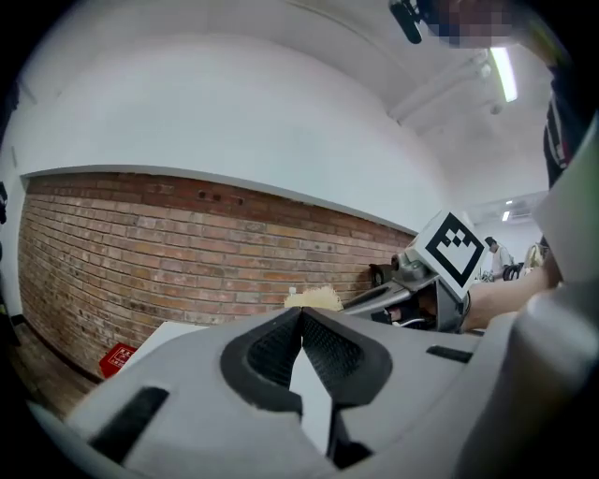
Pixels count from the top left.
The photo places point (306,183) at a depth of 0.659m.
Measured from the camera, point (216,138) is 0.501m away.
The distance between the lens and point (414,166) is 1.221m.
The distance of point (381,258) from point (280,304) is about 0.842m.
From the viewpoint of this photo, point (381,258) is 1.029m away.
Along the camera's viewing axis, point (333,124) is 0.786m out.
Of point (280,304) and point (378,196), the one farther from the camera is point (378,196).
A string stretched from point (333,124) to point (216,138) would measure 0.734m.
